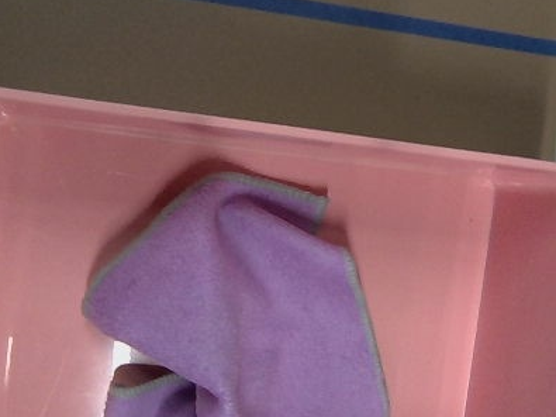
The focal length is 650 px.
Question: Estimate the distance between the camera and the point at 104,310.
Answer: about 338 millimetres

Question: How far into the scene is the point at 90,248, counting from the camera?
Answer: about 370 millimetres

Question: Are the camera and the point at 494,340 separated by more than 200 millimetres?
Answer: yes

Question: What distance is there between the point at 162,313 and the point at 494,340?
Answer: about 208 millimetres

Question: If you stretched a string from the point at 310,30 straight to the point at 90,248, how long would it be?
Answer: about 185 millimetres

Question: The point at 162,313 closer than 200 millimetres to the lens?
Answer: no

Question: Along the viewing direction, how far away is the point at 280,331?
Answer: about 365 millimetres

